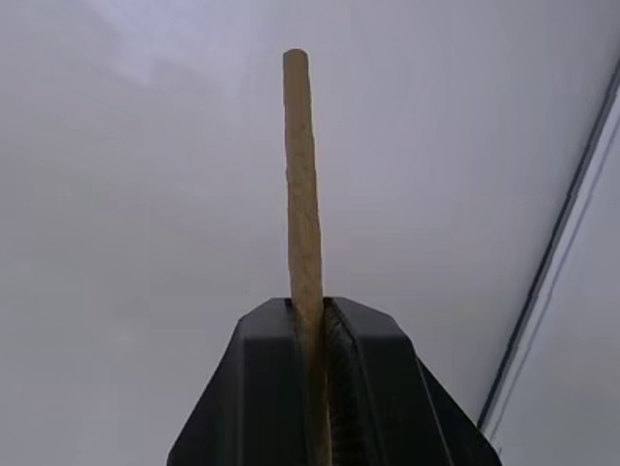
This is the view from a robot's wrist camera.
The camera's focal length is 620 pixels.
Operator: Which of pixel x=295, y=68 and pixel x=409, y=455 is at the greater distance from the camera?
Robot: Pixel x=295, y=68.
Operator: What distance separates pixel x=217, y=417 from the camera?
Robot: 0.067 metres.
Operator: If I'm looking through this camera, how far away is pixel x=255, y=332?
Robot: 0.077 metres.
Operator: Looking at this photo, what's the depth of pixel x=524, y=373?
Robot: 0.717 metres.
Operator: distance from camera to pixel x=515, y=400?
Robot: 0.723 metres.
